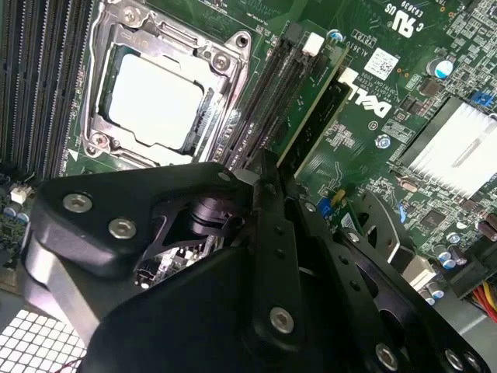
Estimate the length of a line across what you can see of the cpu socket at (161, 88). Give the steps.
Real size: about 7.9 cm
Edges: (87, 73), (234, 104)
Size in pixels = sqrt((234 - 87)^2 + (104 - 73)^2) = 150 px
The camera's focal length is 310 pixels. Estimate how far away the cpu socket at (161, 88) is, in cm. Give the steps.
Depth = focal length * real size / size in pixels = 310 * 7.9 / 150 = 16.3 cm
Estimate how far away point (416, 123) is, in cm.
16.6
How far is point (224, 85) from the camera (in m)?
0.157
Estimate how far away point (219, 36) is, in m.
0.150
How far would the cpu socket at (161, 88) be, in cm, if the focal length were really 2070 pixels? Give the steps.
Depth = focal length * real size / size in pixels = 2070 * 7.9 / 150 = 109.0 cm
